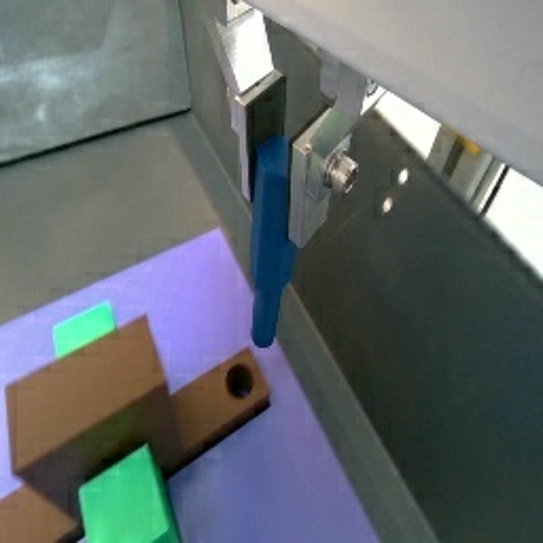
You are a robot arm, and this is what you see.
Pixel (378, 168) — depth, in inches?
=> approx. 9.8 inches
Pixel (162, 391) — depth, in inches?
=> approx. 5.7 inches
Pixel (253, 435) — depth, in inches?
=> approx. 8.3 inches
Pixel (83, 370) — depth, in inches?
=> approx. 5.6 inches
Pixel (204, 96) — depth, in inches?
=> approx. 17.4 inches
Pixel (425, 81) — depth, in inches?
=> approx. 2.6 inches
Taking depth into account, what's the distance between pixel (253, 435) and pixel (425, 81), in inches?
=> approx. 7.3 inches
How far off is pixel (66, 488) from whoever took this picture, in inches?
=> approx. 5.8 inches
